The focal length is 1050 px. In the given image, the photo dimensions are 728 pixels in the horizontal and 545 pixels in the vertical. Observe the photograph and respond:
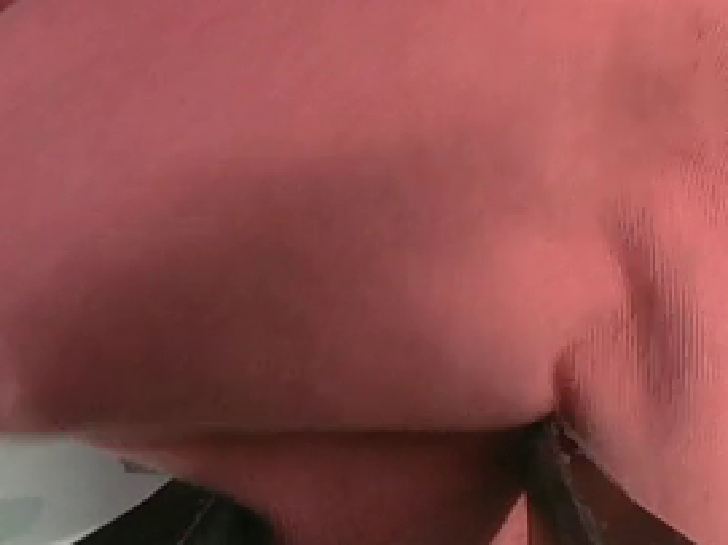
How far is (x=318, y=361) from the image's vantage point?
0.11 meters

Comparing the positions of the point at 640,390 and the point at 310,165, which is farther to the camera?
the point at 640,390

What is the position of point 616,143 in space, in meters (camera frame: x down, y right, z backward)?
(-0.014, 0.027, -0.111)

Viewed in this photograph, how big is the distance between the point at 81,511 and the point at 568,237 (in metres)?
0.08

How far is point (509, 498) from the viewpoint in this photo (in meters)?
0.13

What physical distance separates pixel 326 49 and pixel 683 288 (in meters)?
0.05

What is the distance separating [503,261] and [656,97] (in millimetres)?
24

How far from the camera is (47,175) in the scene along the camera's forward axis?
0.319 ft

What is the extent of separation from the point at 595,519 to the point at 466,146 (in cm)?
3.9

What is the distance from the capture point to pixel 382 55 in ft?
0.33

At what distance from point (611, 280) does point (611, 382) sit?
1.4 cm

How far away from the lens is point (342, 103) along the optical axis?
10.0 centimetres

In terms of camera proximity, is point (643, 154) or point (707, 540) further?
point (707, 540)

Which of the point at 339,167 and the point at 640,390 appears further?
the point at 640,390

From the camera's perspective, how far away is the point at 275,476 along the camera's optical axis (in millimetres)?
117

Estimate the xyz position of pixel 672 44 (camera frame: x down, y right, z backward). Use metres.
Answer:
(-0.024, 0.032, -0.107)

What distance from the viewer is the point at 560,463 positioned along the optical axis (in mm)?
117

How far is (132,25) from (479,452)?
6.4 centimetres

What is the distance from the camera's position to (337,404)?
0.11 meters

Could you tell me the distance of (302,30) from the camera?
0.10 meters

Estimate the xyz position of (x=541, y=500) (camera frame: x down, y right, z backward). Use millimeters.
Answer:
(26, 20, -116)
